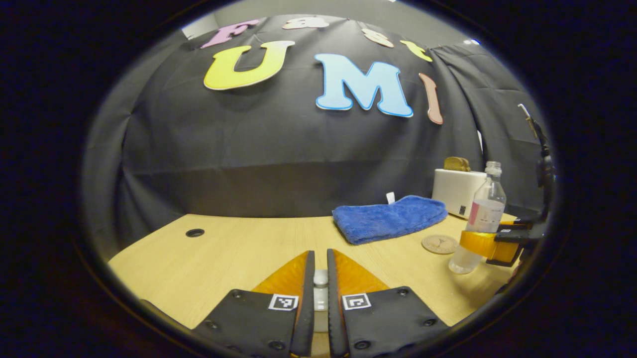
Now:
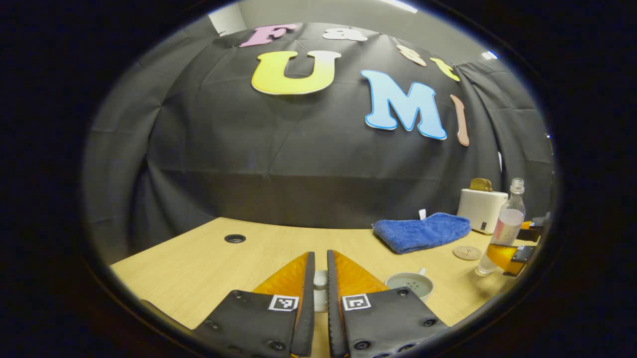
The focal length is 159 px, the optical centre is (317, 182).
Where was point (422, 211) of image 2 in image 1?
[389, 194]
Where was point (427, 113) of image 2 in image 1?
[389, 91]
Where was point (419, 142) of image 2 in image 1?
[380, 121]
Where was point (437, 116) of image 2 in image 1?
[401, 93]
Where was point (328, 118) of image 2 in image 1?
[275, 104]
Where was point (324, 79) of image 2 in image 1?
[272, 68]
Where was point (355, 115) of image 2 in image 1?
[306, 99]
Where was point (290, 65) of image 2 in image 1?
[242, 59]
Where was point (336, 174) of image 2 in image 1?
[286, 161]
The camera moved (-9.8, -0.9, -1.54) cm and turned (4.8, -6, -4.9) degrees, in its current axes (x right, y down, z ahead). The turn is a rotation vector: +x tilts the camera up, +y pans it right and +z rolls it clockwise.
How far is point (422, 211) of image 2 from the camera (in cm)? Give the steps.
In image 1: (389, 194)
Lens distortion: too large to triangulate
Depth ≈ 52.0 cm
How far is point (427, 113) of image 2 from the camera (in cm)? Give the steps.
In image 1: (389, 91)
Lens distortion: too large to triangulate
Depth ≈ 48.9 cm
